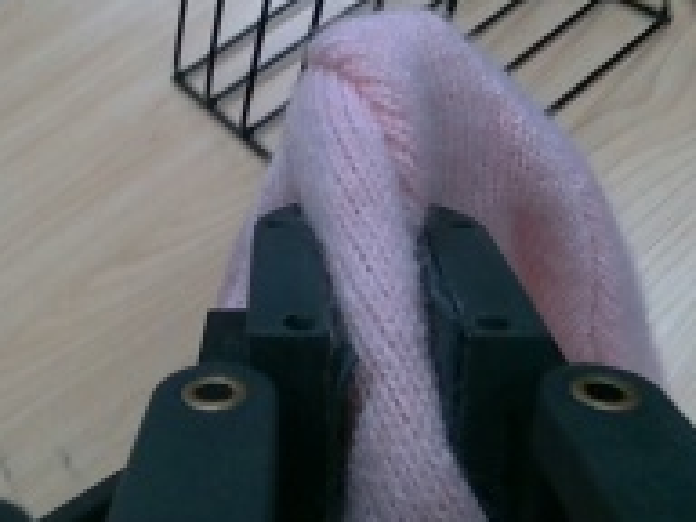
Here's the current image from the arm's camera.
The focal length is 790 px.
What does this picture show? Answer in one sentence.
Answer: A dark gripper holds a piece of soft pink knitted fabric above a light wood-grain surface, with a black wire frame behind it.
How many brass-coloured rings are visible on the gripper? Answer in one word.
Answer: Two
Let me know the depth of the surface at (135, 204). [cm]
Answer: 35.9 cm
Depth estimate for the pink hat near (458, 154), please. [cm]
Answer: 14.2 cm
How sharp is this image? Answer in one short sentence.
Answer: The image is somewhat blurry and low in resolution.
